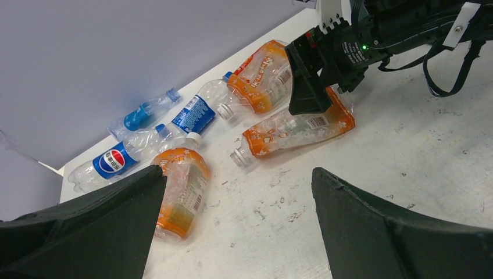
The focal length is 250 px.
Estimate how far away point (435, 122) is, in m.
0.36
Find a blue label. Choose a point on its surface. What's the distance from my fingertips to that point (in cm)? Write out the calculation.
Where the fingertips would meet: at (236, 171), depth ≈ 14.9 cm
Blue label: at (113, 162), depth ≈ 53.3 cm
Ahead = object depth − fingertip depth = 53.3 − 14.9 = 38.4 cm
Right of the fingertips ≈ -27.5 cm
Down from the fingertips ≈ 2.5 cm
Distance = √(ahead² + right² + down²) = √(38.4² + (-27.5)² + 2.5²) = 47.3 cm
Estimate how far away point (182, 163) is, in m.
0.42
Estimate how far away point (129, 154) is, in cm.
53.6
